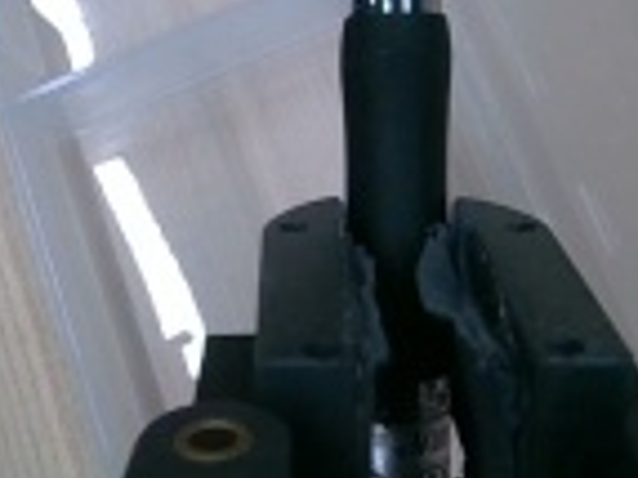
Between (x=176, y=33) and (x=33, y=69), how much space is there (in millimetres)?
27

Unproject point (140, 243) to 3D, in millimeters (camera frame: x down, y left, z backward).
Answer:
(1, 30, -165)

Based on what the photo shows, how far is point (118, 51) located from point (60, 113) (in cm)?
1.5

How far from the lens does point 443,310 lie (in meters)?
0.089

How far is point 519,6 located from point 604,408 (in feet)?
0.340

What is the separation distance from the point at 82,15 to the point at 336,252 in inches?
4.05

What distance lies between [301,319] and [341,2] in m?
0.099

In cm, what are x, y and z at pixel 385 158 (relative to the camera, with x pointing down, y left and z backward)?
(-0.8, -0.6, -9.1)

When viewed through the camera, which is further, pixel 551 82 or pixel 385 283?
pixel 551 82

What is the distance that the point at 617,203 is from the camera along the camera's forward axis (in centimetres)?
15.5

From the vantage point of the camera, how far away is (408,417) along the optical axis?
0.300 feet

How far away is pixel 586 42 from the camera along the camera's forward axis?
0.160 metres

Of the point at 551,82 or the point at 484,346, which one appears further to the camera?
the point at 551,82

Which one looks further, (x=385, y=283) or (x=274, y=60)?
(x=274, y=60)

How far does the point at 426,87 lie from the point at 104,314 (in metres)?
0.090

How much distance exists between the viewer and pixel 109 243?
0.544 ft

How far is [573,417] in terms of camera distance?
2.92 inches

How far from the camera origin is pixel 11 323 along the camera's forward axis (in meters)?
0.166

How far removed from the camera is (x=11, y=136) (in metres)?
0.172

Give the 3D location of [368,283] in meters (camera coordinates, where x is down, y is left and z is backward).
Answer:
(0.004, -0.005, -0.091)

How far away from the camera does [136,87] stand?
0.170 metres
